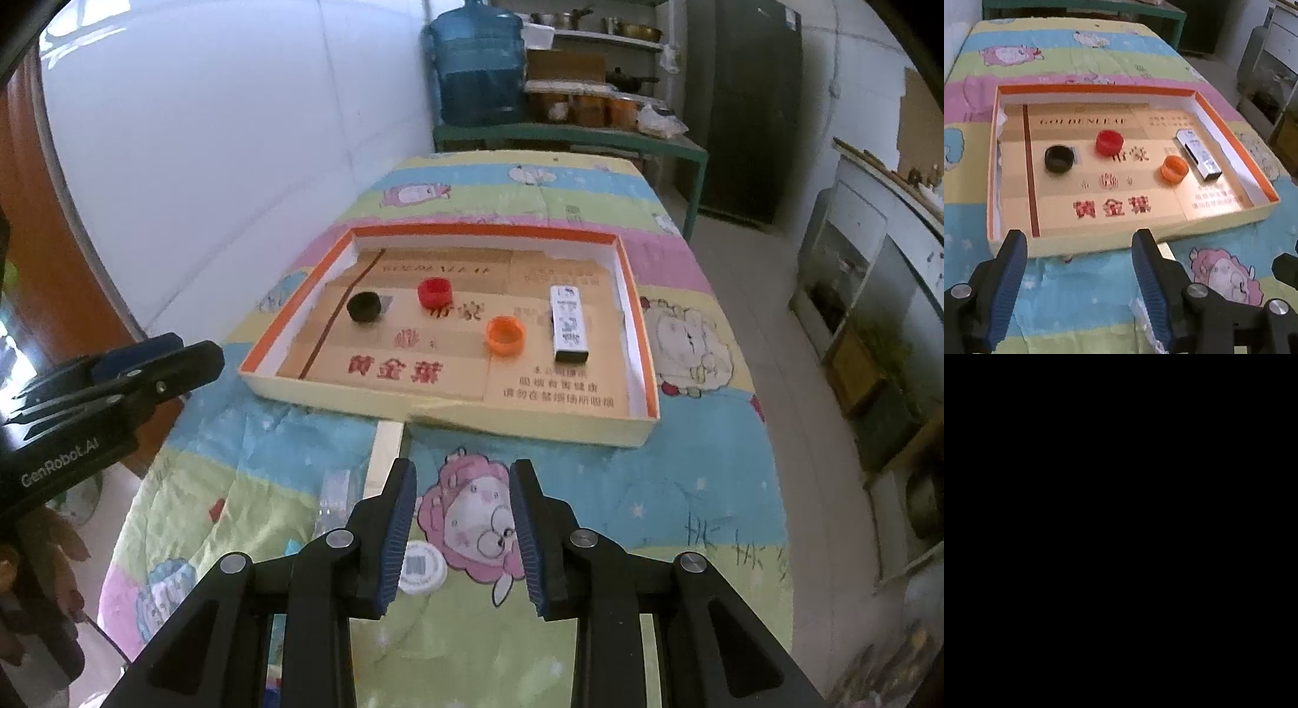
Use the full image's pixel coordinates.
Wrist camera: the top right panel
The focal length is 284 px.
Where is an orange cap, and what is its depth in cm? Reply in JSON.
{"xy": [1173, 170], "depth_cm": 30.8}
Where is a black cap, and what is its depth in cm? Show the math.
Position in the image: (1058, 159)
Opposite edges: (1044, 160), (1074, 160)
Size in the image = 1074 − 1044 = 30 px
Real size ≈ 3.1 cm
Depth = focal length × real size / size in the image = 284 × 3.1 / 30 = 29.3 cm
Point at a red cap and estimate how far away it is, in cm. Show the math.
Position in the image: (1110, 142)
Opposite edges: (1095, 143), (1123, 143)
Size in the image = 1123 − 1095 = 28 px
Real size ≈ 3.2 cm
Depth = focal length × real size / size in the image = 284 × 3.2 / 28 = 32.5 cm
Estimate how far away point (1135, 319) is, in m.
0.19
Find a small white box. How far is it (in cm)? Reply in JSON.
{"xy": [1198, 156], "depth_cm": 32.0}
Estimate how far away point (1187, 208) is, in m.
0.28
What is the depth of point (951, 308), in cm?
6.7
